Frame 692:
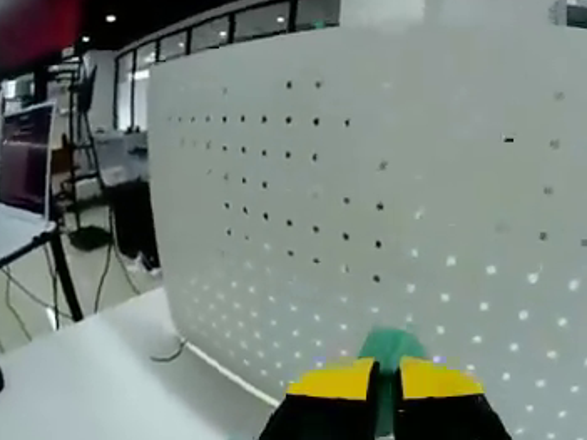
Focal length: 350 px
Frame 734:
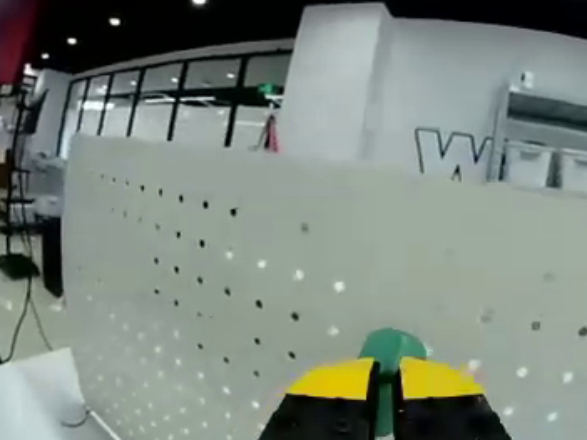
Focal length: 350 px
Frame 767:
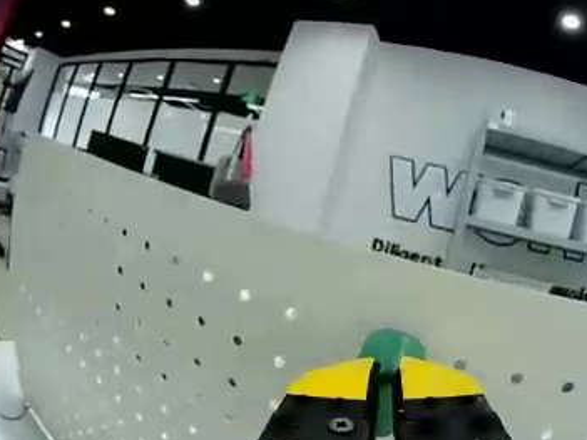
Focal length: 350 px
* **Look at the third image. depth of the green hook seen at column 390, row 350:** 118 millimeters
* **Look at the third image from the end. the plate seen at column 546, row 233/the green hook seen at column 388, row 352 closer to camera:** The green hook
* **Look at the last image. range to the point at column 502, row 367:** 118 millimeters
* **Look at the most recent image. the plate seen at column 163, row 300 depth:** 197 millimeters
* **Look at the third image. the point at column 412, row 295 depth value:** 137 millimeters
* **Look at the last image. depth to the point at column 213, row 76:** 3936 millimeters
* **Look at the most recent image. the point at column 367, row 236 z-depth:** 2561 millimeters
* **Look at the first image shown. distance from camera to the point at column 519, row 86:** 146 millimeters
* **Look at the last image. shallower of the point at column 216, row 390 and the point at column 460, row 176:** The point at column 216, row 390
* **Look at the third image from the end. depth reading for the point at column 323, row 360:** 297 millimeters
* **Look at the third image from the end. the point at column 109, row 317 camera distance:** 538 millimeters
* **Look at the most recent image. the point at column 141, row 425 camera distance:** 214 millimeters
